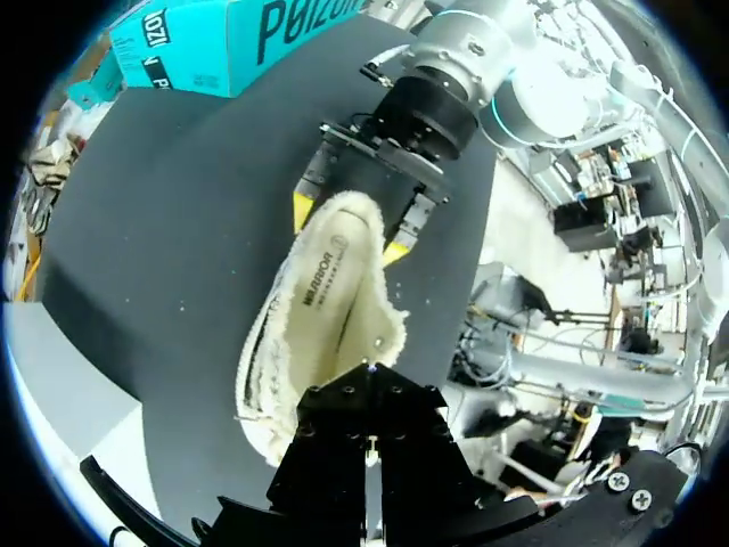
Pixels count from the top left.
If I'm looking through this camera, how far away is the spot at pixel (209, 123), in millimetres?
Looks like 190 millimetres.
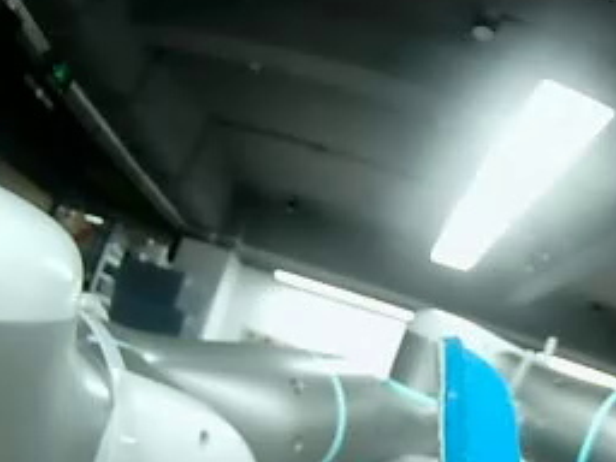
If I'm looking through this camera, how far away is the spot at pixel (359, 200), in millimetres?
Looks like 5544 millimetres.
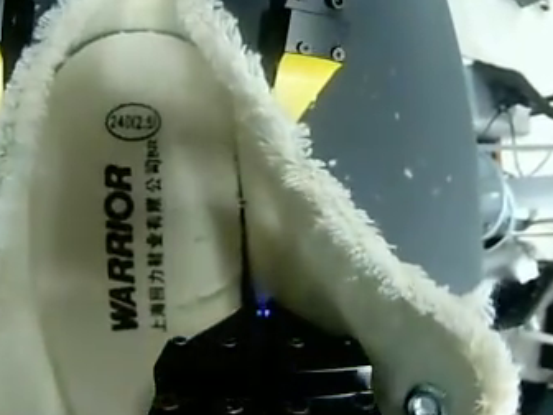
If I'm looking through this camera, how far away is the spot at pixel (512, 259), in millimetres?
Looks like 884 millimetres.
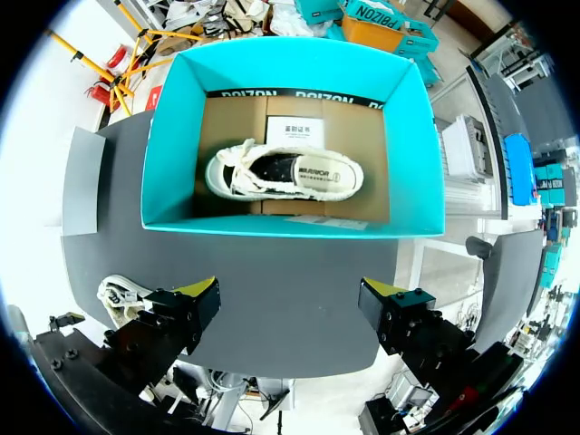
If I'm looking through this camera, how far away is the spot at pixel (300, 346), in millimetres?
Looks like 355 millimetres.
